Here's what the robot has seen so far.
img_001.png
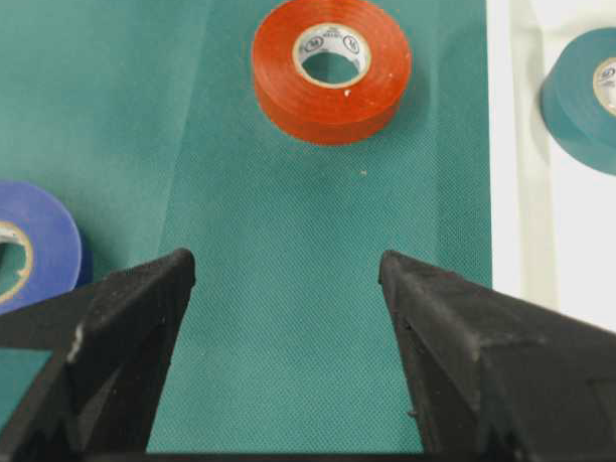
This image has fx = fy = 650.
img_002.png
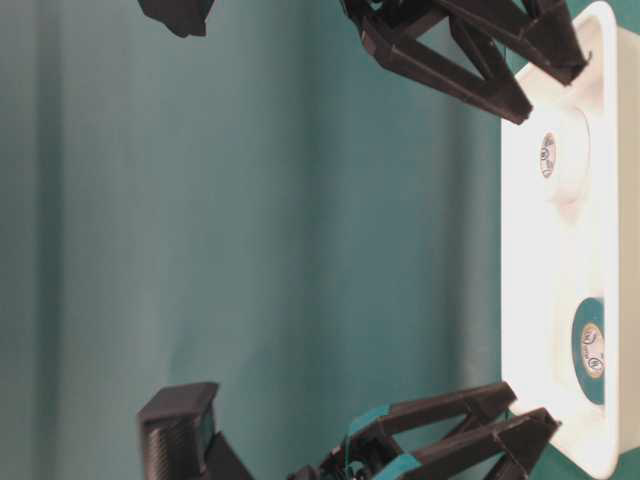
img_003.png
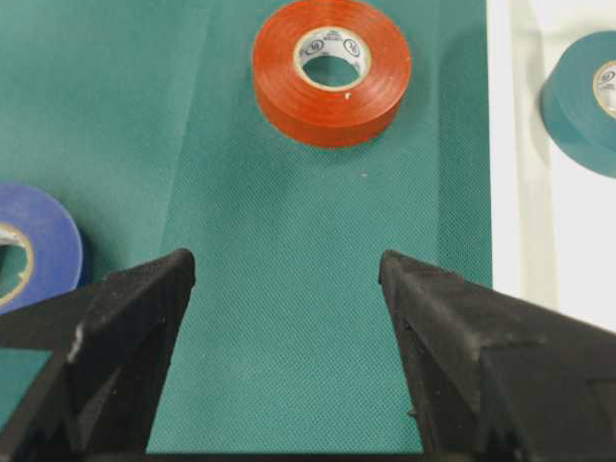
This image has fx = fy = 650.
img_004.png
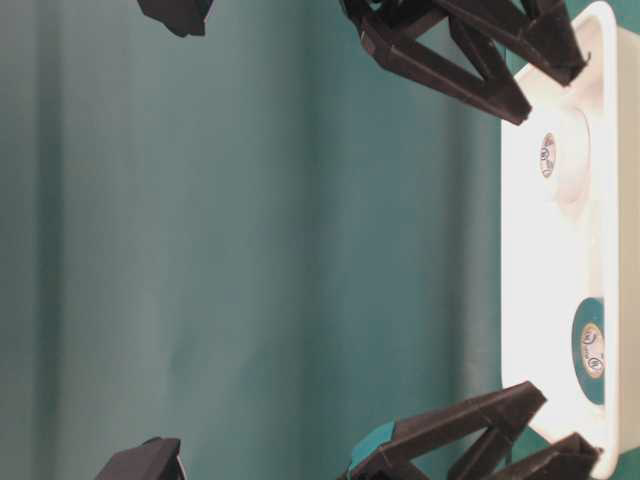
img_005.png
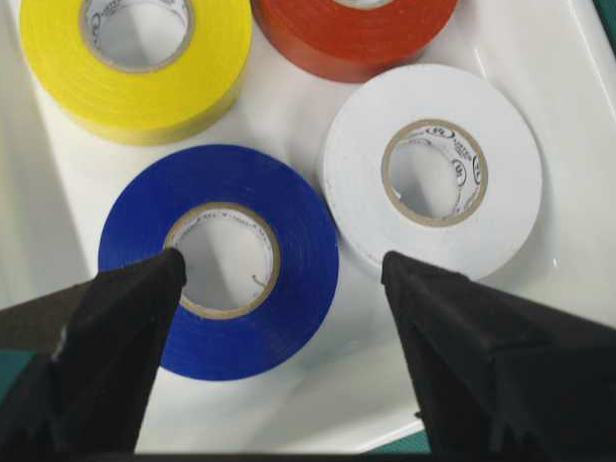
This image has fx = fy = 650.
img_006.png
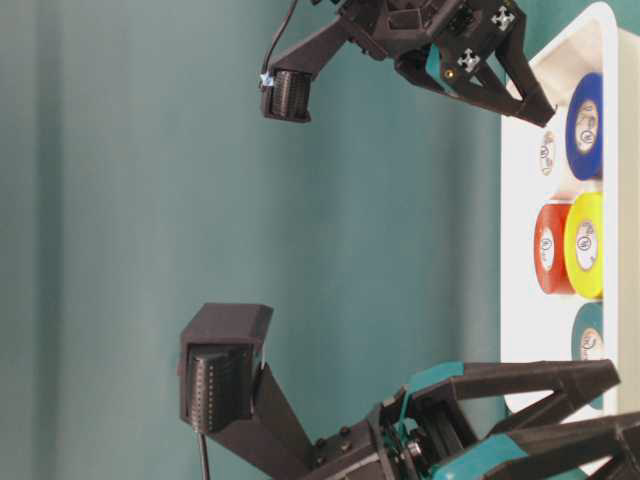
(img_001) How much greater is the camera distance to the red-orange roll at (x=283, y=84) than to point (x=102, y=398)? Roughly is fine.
About 7 inches.
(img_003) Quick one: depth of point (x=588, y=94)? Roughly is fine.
Around 12 inches.
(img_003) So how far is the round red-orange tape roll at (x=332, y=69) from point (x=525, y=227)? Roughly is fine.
Around 5 inches.
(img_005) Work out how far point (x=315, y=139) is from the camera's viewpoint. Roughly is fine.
9 inches from the camera.
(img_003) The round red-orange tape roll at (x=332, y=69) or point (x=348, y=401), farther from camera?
I think the round red-orange tape roll at (x=332, y=69).
